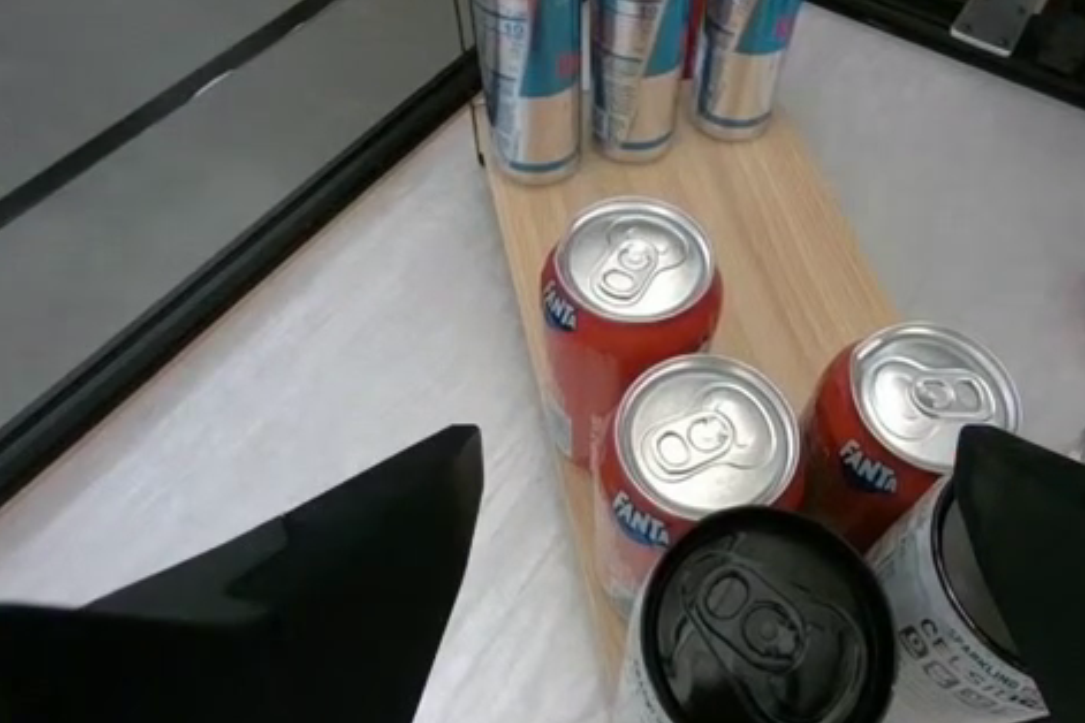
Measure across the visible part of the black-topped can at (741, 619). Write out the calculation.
Actual size ≈ 5.4 cm
Endpoints: (632, 619), (888, 619)
Size in pixels = 888 - 632 = 256 px
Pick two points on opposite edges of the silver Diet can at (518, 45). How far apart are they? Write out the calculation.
Actual size ≈ 5.0 cm
Endpoints: (477, 47), (578, 43)
Size in pixels = √((578 - 477)² + (47 - 43)²) = 101 px
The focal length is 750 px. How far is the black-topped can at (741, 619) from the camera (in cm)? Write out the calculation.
Distance = focal length × actual size / size in pixels = 750 × 5.4 / 256 = 15.8 cm
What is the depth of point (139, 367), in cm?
38.6
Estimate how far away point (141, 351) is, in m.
0.387
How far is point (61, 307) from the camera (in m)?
1.442
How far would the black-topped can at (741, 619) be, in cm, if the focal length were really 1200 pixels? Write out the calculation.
Distance = focal length × actual size / size in pixels = 1200 × 5.4 / 256 = 25.3 cm
